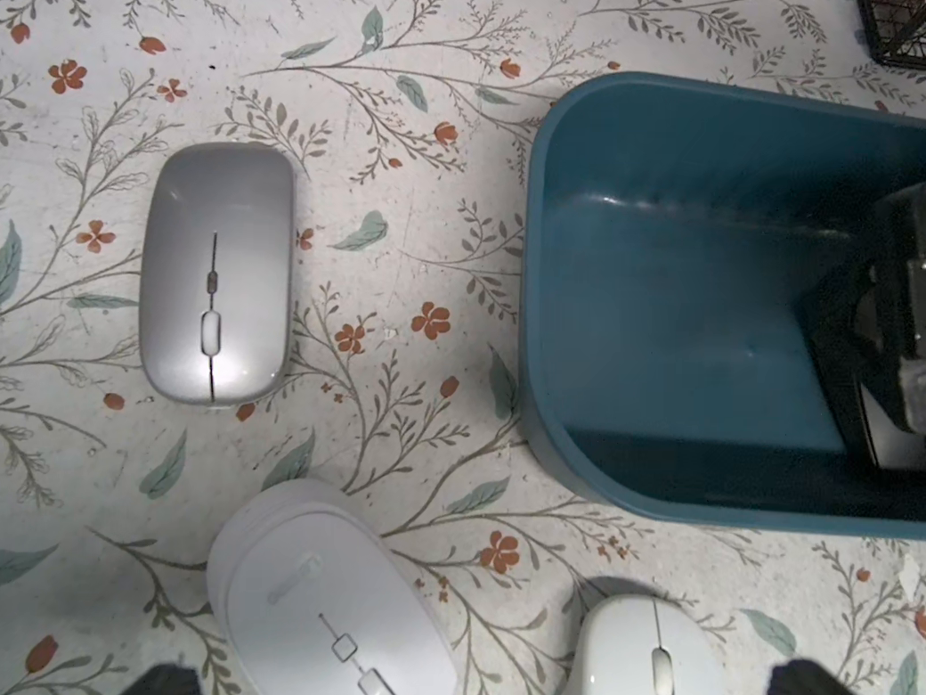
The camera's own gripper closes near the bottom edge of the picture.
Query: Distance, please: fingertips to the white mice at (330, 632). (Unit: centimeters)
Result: 11.5 centimeters
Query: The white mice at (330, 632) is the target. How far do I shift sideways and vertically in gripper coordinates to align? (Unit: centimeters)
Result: left by 4.7 centimeters, then down by 7.6 centimeters
